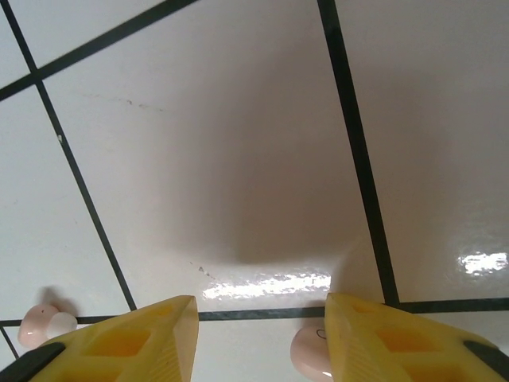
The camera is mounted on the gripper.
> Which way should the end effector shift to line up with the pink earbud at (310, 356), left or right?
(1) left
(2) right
2
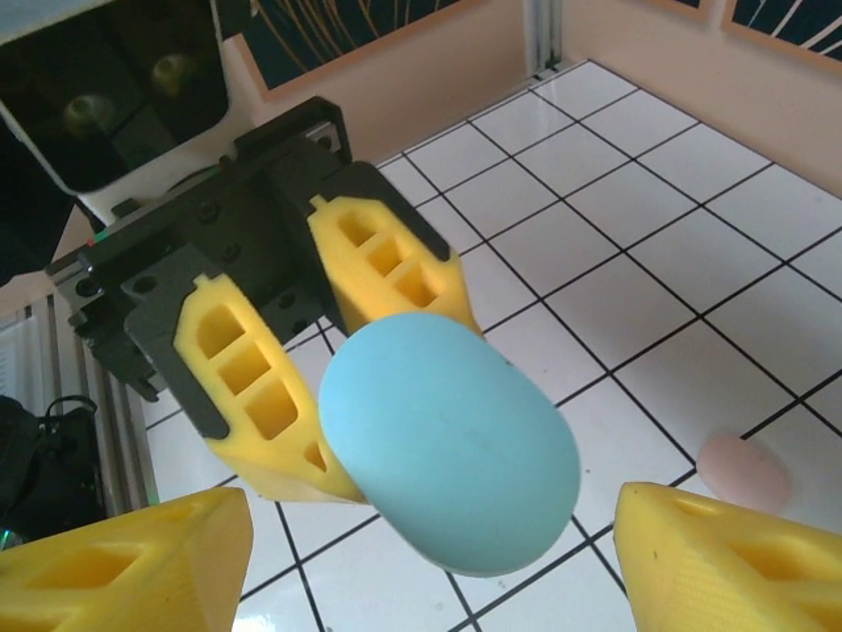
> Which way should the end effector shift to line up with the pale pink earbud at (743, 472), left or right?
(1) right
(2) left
1
